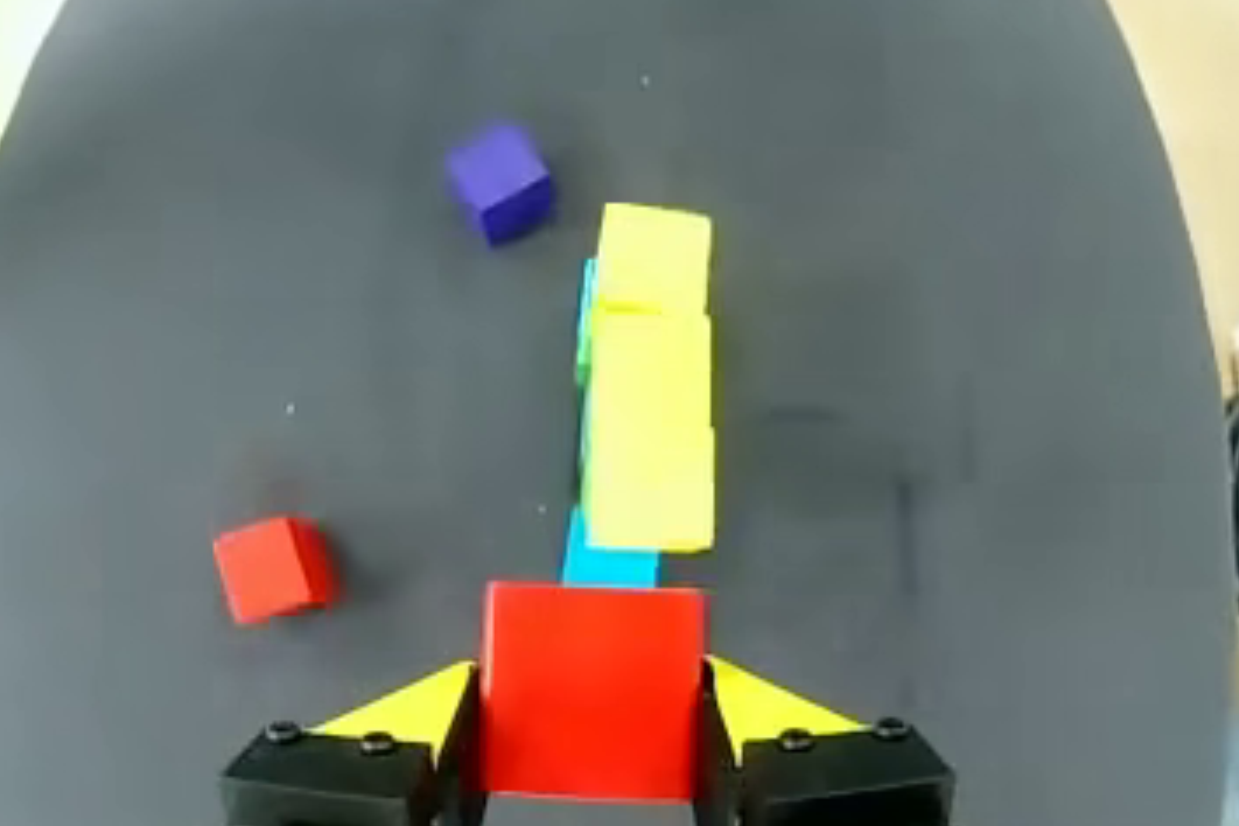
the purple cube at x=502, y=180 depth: 26.6 centimetres.
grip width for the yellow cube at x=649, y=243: 2.9 centimetres.
